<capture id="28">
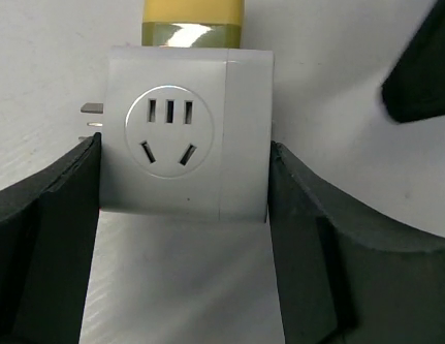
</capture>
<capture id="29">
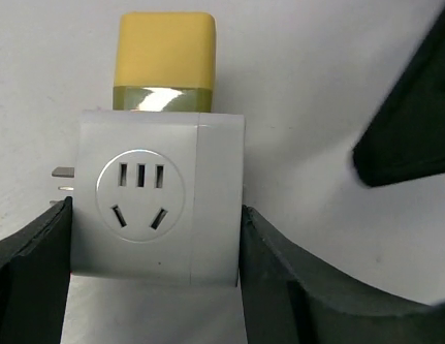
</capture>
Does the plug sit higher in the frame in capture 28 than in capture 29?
Yes

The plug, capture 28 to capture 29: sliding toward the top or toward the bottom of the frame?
Toward the bottom

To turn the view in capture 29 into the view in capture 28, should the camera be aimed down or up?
Down

